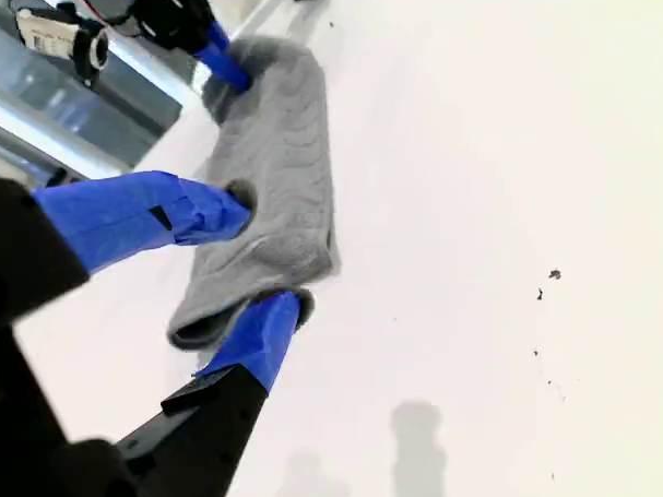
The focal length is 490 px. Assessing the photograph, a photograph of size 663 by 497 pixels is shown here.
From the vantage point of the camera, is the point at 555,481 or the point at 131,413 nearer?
the point at 555,481

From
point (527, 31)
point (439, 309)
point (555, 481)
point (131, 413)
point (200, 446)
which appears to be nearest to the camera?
point (200, 446)

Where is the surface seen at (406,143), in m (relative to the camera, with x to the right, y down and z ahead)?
(0.042, -0.059, 0.278)

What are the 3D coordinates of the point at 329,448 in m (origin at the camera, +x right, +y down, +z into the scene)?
(-0.001, 0.081, 0.201)

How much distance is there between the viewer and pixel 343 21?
0.456m

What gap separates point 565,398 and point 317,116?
288 mm

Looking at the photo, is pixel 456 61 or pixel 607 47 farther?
pixel 456 61

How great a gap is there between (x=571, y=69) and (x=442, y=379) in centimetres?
14.6

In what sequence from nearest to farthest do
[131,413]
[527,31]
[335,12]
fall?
[527,31] < [131,413] < [335,12]

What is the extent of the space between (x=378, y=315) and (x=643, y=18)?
0.545ft

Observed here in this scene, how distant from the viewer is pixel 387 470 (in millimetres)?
177

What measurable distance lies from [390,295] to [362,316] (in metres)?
0.017

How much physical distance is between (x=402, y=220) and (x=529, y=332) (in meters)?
0.094

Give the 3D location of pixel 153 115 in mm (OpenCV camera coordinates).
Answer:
(-1003, -751, 2786)

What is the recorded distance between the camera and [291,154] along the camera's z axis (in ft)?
1.193

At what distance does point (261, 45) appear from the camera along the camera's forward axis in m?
0.497

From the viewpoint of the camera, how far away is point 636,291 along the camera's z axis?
0.150 metres

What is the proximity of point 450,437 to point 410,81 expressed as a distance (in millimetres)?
222

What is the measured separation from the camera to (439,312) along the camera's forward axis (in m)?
0.198

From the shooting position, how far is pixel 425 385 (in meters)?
0.184

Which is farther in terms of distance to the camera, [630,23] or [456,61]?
[456,61]

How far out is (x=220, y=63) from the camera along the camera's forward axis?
0.482 m

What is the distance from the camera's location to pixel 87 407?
15.33 inches
